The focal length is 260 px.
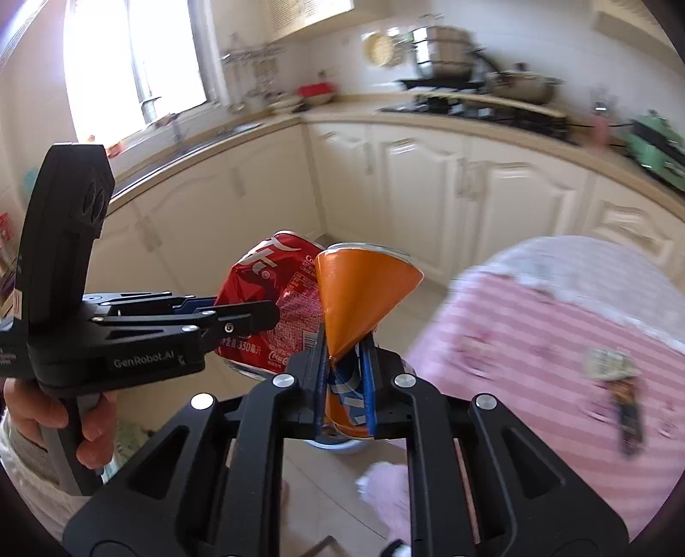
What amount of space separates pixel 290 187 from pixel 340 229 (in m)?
0.360

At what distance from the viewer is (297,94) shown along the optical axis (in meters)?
1.531

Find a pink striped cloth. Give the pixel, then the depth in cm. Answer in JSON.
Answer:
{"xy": [557, 343], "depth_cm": 19.7}

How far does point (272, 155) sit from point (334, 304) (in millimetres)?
1170

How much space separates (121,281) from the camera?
0.789 meters

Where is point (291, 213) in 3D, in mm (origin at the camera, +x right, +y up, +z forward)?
(-273, 263, 1327)

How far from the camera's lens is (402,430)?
66 millimetres

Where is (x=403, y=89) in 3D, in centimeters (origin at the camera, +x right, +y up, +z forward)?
(23.2, 69.2, 86.4)

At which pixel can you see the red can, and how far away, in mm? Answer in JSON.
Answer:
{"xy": [275, 296], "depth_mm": 177}

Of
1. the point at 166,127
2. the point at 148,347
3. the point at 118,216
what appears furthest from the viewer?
the point at 166,127

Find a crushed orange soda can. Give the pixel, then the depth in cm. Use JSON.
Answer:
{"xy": [364, 291], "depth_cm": 10.7}

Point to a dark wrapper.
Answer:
(629, 411)

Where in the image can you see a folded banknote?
(608, 364)

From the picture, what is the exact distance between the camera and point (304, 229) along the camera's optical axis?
144.1 cm

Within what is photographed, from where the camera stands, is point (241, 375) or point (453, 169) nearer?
point (453, 169)

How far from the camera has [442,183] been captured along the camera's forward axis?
33.26 inches

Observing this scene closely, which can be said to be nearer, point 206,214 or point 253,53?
point 206,214

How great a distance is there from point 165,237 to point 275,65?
134.9 centimetres

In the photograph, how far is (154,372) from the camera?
0.073 metres

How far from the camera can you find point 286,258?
185mm

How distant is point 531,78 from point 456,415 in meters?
0.989

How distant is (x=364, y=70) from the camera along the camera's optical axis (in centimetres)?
130.9
